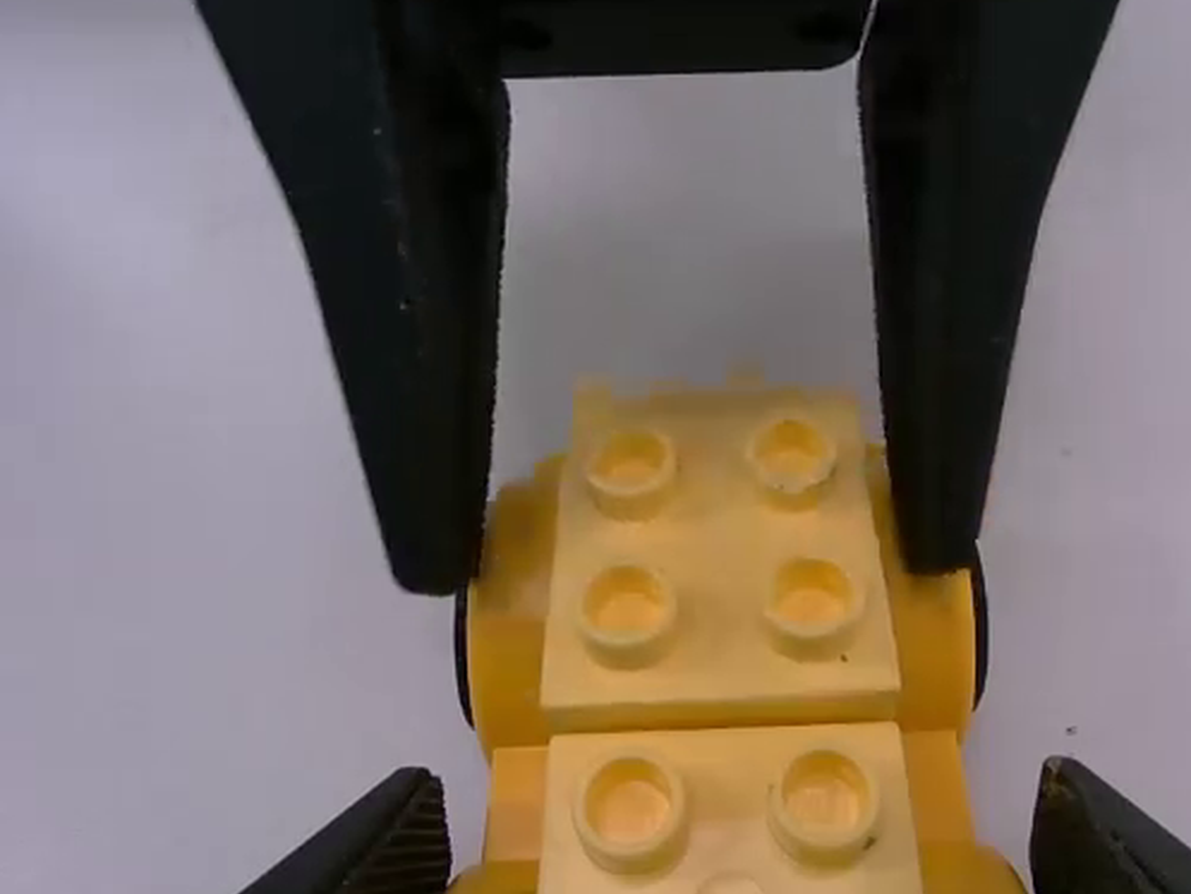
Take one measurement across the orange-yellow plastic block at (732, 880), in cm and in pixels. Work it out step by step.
True size: about 3.1 cm
Edge pixels: (540, 880), (921, 880)
Size in the image = 921 - 540 = 381 px
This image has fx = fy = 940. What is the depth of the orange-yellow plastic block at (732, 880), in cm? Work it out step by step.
Depth = focal length * true size / size in the image = 940 * 3.1 / 381 = 7.6 cm
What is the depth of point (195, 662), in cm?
13.3
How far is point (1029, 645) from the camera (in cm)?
13.3
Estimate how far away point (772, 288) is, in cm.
17.7
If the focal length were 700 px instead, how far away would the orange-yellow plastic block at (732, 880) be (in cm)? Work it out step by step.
Depth = focal length * true size / size in the image = 700 * 3.1 / 381 = 5.7 cm
